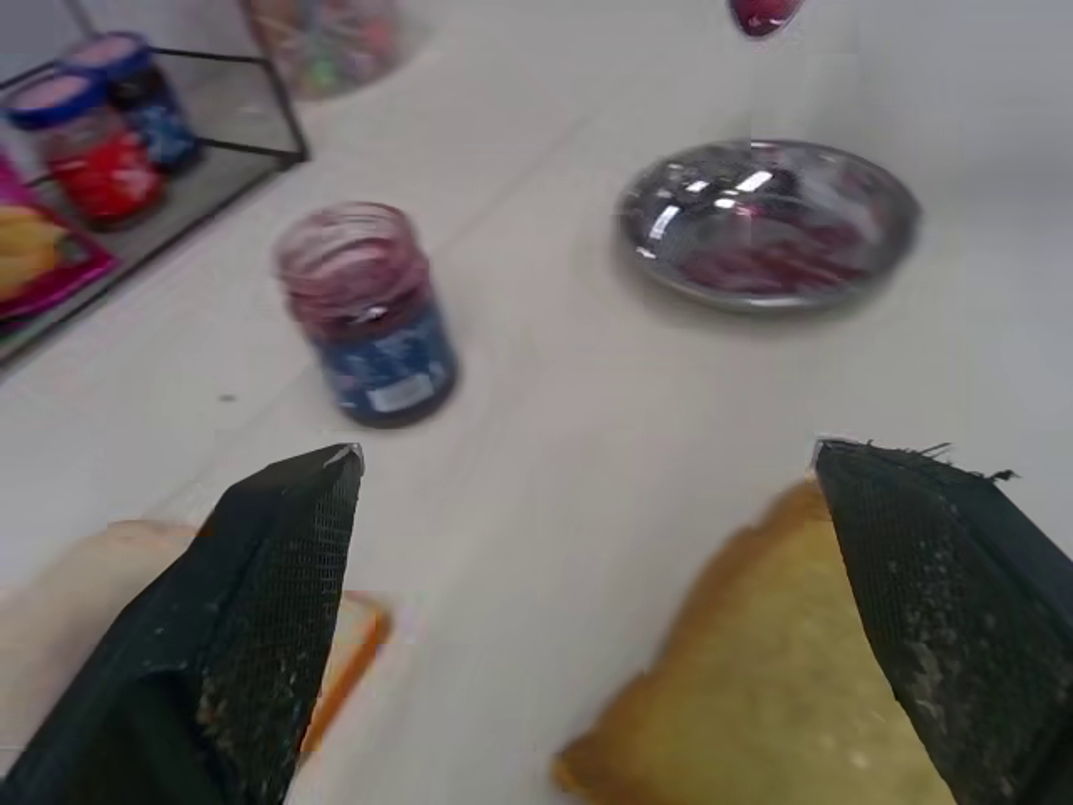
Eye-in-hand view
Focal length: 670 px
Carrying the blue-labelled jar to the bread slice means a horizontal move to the right in the frame.
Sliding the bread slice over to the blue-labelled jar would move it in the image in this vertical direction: up.
